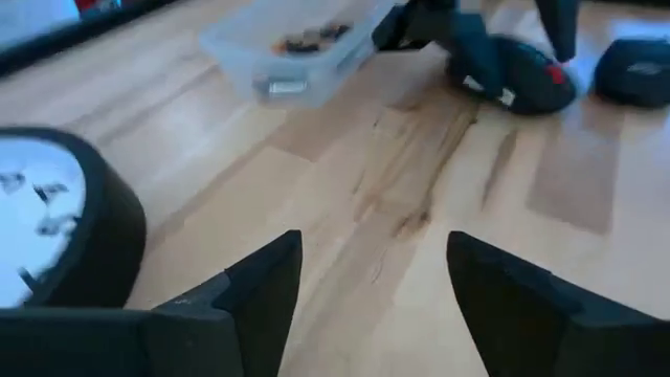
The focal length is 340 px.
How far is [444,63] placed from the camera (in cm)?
33.8

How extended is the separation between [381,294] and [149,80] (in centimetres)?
30.6

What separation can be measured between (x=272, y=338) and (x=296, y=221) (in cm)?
13.7

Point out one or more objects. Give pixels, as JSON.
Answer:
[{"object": "clear bin", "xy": [274, 58]}]

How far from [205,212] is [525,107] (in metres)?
0.249

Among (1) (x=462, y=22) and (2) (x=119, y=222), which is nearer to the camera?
(2) (x=119, y=222)

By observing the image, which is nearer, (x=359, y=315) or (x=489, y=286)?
(x=489, y=286)

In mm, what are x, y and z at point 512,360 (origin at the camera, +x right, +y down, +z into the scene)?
(38, 37, 73)

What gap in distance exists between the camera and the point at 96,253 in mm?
159

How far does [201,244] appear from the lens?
0.204 metres

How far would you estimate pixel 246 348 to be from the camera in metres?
0.062

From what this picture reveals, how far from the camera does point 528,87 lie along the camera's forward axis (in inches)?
9.85

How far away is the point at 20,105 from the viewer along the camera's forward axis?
0.305 m

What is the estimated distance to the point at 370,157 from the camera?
0.823 ft

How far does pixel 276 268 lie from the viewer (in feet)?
0.255

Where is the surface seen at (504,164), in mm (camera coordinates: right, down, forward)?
(116, -19, 237)

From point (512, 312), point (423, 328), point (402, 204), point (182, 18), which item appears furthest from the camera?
point (182, 18)

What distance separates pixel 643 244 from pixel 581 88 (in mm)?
167
